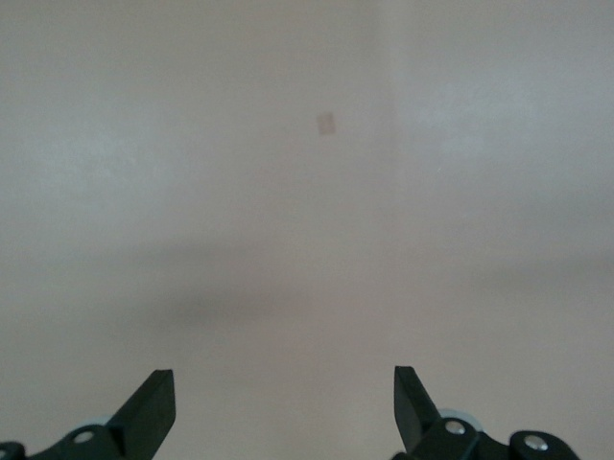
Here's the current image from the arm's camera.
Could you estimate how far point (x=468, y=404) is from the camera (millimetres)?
597mm
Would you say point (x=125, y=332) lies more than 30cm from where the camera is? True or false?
True
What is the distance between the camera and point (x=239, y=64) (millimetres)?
535mm
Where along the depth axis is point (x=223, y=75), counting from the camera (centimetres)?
53.8cm
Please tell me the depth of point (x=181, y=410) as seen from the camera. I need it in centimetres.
62.0cm
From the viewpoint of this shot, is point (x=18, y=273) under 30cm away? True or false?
False
